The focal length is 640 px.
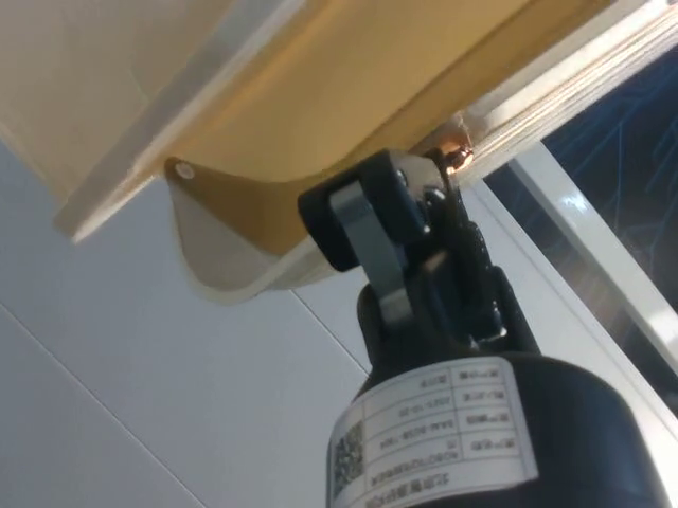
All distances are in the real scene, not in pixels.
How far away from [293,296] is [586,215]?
1.023m

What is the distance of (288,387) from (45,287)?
0.507 metres

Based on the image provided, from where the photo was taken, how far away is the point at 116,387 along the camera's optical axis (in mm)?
1273

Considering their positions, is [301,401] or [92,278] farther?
[301,401]

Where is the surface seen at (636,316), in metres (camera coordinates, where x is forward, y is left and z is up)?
(2.026, -0.920, -0.161)

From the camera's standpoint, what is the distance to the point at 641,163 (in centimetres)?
214.9

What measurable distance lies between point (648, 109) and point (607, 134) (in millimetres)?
172

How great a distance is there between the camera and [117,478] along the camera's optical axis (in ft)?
4.278

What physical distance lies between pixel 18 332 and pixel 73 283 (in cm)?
14.0

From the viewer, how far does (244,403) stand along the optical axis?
131.8 cm

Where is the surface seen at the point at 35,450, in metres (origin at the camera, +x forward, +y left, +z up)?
(1.269, 0.597, -0.362)

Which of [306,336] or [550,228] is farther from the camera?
[550,228]

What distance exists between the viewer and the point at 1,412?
4.091ft

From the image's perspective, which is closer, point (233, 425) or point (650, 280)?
point (233, 425)

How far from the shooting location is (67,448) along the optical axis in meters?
1.278

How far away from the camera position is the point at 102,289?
1238mm

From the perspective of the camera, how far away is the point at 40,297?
122.4 cm
